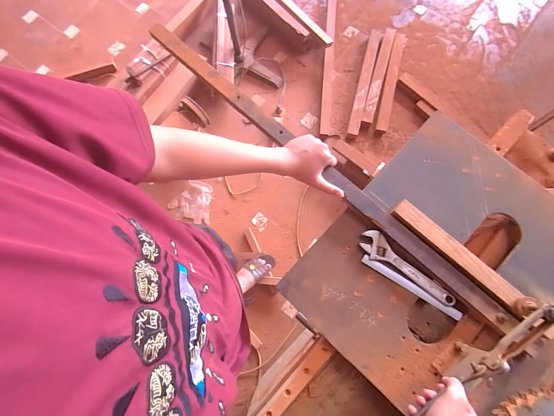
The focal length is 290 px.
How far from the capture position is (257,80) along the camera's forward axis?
5.306 ft

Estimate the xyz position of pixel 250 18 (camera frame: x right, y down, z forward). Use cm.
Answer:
(-15.6, -110.5, 168.0)

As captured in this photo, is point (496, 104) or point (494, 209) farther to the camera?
point (496, 104)

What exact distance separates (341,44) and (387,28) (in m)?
0.28

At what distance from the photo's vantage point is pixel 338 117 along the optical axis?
1565 millimetres

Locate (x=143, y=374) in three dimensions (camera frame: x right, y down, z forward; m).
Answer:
(-0.091, 0.114, 0.196)

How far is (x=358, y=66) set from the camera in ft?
5.49

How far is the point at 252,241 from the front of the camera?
4.545 ft

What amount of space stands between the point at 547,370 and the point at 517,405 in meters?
0.15

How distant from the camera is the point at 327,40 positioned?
5.129 ft

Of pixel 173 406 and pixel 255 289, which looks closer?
pixel 173 406

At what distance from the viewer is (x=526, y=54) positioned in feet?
5.58

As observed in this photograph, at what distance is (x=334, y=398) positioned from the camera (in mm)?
548

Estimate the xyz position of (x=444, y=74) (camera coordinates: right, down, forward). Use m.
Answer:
(0.959, -0.761, 1.642)

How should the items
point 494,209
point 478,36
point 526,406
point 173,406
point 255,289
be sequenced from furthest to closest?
point 478,36, point 255,289, point 494,209, point 526,406, point 173,406

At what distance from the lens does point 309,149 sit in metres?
0.55

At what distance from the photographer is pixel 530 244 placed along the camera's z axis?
0.56 meters

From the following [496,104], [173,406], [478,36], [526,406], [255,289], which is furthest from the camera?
[478,36]

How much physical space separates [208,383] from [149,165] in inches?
9.60

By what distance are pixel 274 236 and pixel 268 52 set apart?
110.4 centimetres

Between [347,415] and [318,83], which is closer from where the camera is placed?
[347,415]

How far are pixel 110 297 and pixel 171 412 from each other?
104 millimetres

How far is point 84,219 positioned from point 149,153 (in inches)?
6.00
